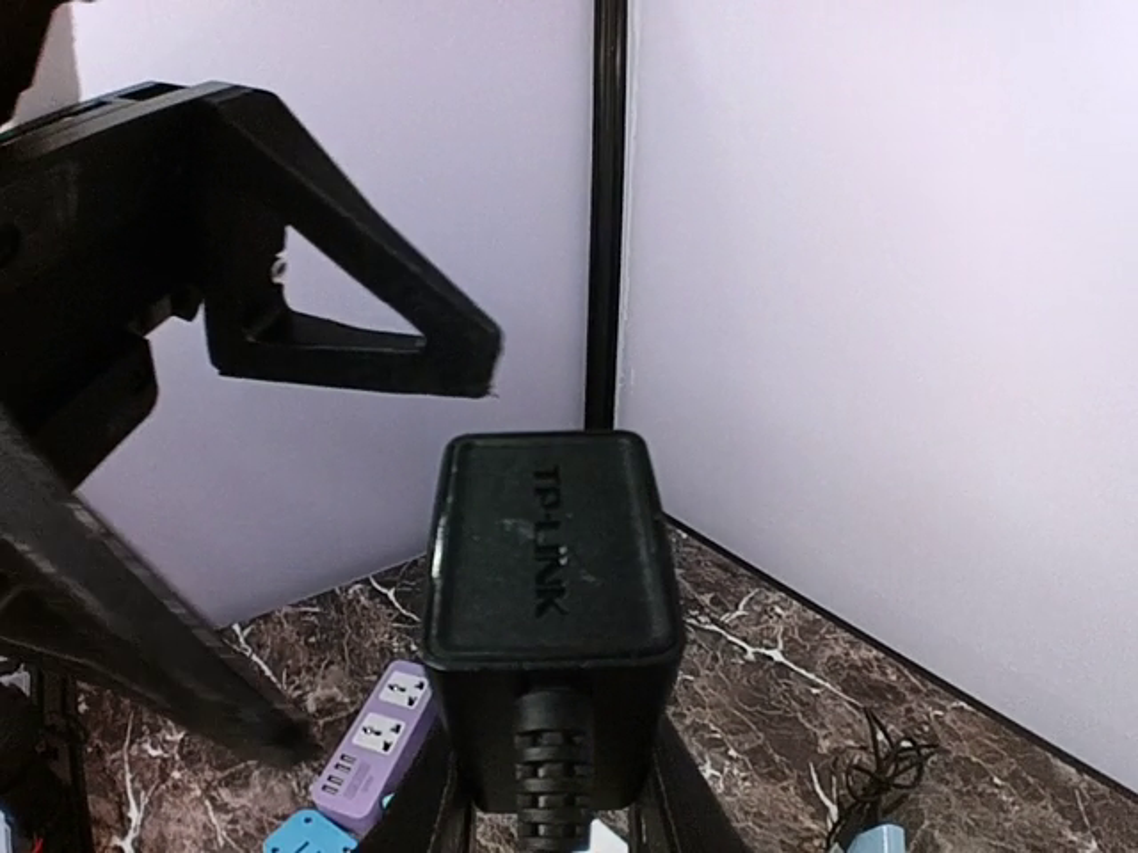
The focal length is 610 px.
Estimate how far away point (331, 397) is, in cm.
60.7
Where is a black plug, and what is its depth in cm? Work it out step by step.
Location: (552, 626)
Endpoints: (423, 645), (683, 640)
Apparent span = sqrt((683 - 423)^2 + (645 - 640)^2) = 260 px
Real span: about 2.6 cm
Distance from the camera = focal length * real span / apparent span = 610 * 2.6 / 260 = 6.1 cm
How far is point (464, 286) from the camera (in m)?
0.664
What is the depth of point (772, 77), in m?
0.508
